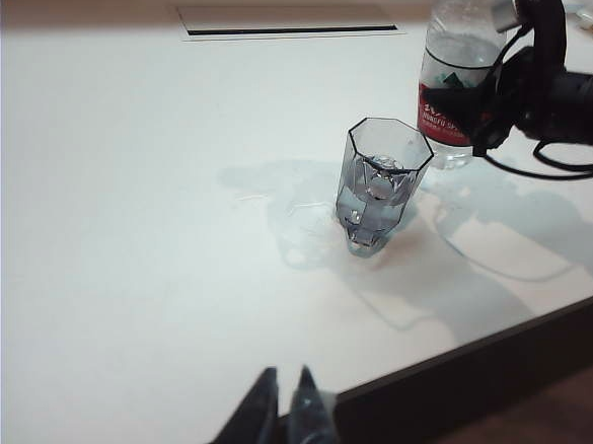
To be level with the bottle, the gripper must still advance 34.2 cm.
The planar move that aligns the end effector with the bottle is 11.7 cm to the right and 0.7 cm up.
